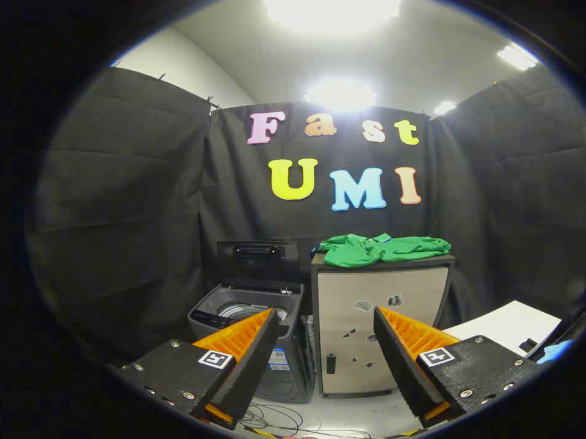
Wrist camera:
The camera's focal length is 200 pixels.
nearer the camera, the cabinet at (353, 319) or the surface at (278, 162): cabinet at (353, 319)
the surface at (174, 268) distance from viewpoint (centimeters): 96.2
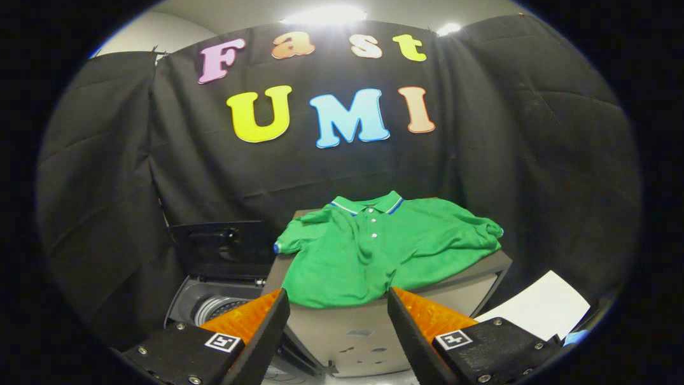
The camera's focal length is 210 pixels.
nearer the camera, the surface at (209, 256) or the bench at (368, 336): bench at (368, 336)
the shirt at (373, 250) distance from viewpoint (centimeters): 28.0
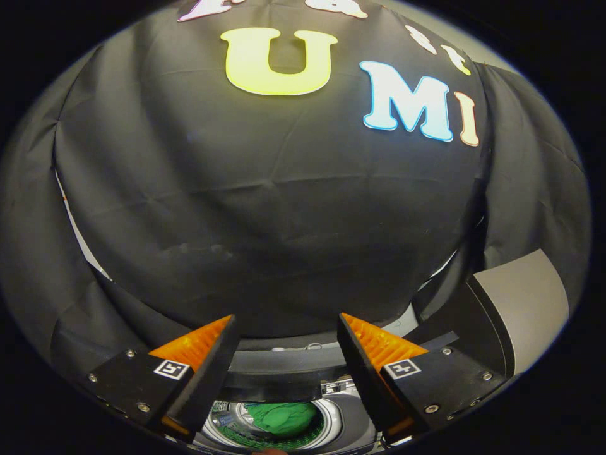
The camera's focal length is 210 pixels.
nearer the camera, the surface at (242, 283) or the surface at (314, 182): surface at (314, 182)
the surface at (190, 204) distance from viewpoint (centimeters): 47.3
